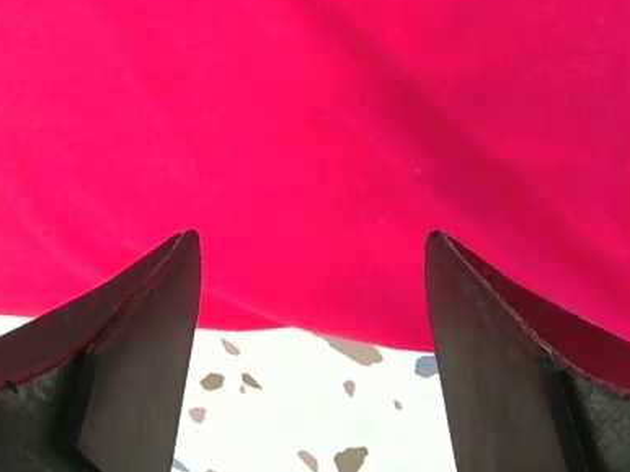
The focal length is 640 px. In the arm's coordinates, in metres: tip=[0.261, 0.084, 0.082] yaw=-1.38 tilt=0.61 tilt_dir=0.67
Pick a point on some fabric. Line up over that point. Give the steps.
Fabric: pixel (320, 15)
Spot straight below the gripper: (380, 153)
Error right in the picture: about -0.020 m
Error up in the picture: about 0.045 m
Picture right, in the arm's axes = (cos(yaw), sin(yaw)) = (cos(-1.38), sin(-1.38)) = (0.190, -0.982)
Picture up, in the arm's axes = (-sin(yaw), cos(yaw)) = (0.982, 0.190)
Move = error right * picture right + error up * picture up = -0.020 * (0.190, -0.982) + 0.045 * (0.982, 0.190) = (0.040, 0.028) m
Target = tip + move = (0.261, 0.084) + (0.040, 0.028) = (0.301, 0.112) m
Length of the move = sqrt(0.040^2 + 0.028^2) = 0.049 m
Lined up before the move (within 0.02 m)? 0.049 >= 0.02, so no
